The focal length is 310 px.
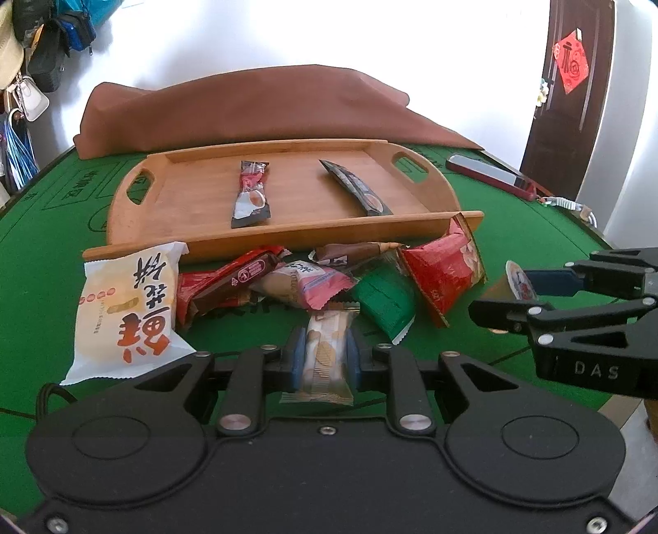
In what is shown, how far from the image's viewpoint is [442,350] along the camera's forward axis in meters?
0.185

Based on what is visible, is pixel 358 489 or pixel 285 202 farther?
pixel 285 202

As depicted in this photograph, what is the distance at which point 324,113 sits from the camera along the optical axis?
54.5 cm

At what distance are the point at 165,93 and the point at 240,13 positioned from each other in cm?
53.7

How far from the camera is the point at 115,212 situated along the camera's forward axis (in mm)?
233

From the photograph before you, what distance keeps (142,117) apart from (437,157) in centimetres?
55.3

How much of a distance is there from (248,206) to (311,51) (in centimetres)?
84.9

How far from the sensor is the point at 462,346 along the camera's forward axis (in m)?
0.187

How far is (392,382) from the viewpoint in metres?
0.078

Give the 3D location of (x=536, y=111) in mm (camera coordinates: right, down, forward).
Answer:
(1052, -745, 1146)

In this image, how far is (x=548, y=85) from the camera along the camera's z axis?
111.7 centimetres

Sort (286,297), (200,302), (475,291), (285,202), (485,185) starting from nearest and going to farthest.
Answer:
(200,302) < (286,297) < (475,291) < (285,202) < (485,185)

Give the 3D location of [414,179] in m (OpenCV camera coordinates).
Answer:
(0.125, -0.115, 0.417)

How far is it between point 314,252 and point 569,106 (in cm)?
195.5

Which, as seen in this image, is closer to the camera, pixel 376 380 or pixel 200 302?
pixel 376 380

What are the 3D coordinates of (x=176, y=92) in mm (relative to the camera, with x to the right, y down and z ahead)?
(-278, -309, 456)

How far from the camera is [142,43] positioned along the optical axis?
67.4 centimetres

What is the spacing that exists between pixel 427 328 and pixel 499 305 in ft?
0.196

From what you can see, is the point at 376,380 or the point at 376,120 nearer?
the point at 376,380

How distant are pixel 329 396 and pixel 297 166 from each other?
1.093 feet

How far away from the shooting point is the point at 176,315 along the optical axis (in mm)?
174

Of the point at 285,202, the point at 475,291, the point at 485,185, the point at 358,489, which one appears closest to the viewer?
the point at 358,489

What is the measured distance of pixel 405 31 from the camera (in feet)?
2.744
